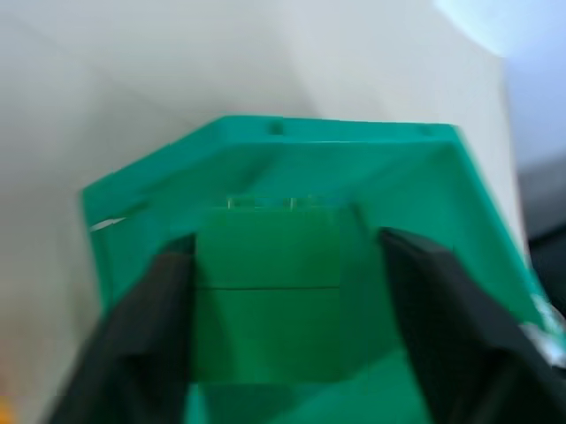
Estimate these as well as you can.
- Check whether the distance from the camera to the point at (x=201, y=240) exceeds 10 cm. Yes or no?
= No.
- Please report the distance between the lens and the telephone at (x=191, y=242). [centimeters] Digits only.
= Not in this picture.
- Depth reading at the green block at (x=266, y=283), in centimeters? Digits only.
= 8.6
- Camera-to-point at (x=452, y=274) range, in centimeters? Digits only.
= 6.9
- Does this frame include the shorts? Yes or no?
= No.
